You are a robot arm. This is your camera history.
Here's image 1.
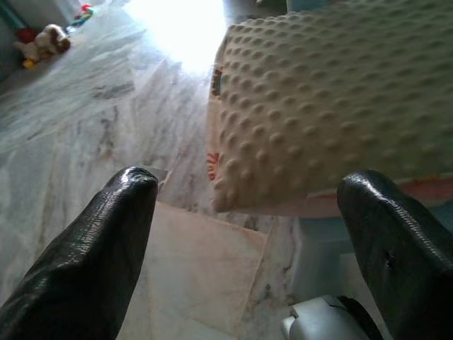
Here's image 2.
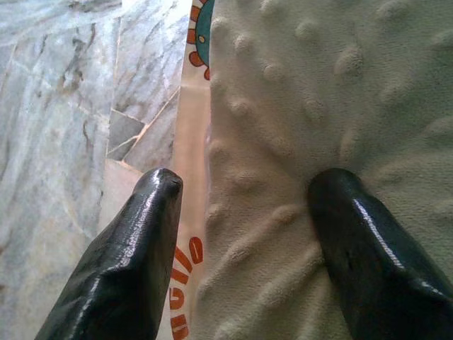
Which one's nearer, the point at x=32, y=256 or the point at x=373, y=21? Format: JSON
{"estimate": "point at x=373, y=21"}
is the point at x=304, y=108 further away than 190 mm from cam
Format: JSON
{"estimate": false}
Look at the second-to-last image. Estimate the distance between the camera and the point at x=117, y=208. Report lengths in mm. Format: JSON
{"estimate_mm": 72}
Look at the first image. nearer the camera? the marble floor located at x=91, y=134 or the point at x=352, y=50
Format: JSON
{"estimate": "point at x=352, y=50"}
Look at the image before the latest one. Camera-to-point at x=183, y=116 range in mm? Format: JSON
{"estimate_mm": 935}
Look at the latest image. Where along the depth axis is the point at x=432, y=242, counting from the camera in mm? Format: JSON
{"estimate_mm": 82}
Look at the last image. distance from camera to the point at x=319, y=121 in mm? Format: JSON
{"estimate_mm": 101}
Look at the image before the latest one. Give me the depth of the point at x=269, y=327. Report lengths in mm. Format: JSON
{"estimate_mm": 545}
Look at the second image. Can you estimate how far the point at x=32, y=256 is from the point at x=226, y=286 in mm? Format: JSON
{"estimate_mm": 606}
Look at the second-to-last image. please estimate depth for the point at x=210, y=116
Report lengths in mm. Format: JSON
{"estimate_mm": 299}
